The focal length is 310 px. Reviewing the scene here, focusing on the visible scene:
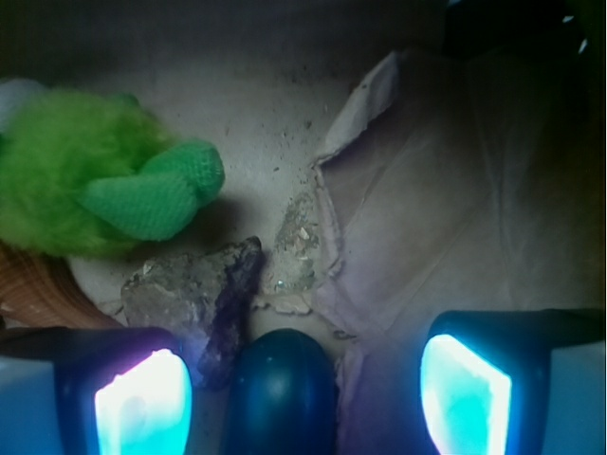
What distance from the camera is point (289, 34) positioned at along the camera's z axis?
0.302 ft

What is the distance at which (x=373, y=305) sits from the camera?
8.4 centimetres

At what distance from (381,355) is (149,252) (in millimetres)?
71

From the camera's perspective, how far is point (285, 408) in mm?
63

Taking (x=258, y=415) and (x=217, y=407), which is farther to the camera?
(x=217, y=407)

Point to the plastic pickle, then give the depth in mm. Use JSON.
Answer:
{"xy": [279, 393], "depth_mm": 64}

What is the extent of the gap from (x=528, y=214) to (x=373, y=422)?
7.0cm

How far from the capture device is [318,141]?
9.3 centimetres

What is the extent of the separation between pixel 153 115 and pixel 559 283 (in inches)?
4.97

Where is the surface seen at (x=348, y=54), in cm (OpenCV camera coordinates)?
(1.8, -5.4, 9.2)

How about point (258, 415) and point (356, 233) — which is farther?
point (356, 233)

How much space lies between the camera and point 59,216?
6.1 centimetres

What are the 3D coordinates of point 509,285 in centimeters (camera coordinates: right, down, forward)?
(6.1, 1.5, 8.3)

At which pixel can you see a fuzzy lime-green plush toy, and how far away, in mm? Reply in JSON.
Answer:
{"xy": [91, 190], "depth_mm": 59}

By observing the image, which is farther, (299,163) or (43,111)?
(299,163)

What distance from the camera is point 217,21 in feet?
0.30

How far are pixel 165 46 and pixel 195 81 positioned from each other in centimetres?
1.4

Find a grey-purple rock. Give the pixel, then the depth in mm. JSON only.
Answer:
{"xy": [193, 300], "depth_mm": 66}

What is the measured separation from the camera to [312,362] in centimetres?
6.9

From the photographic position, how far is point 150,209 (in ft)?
0.20
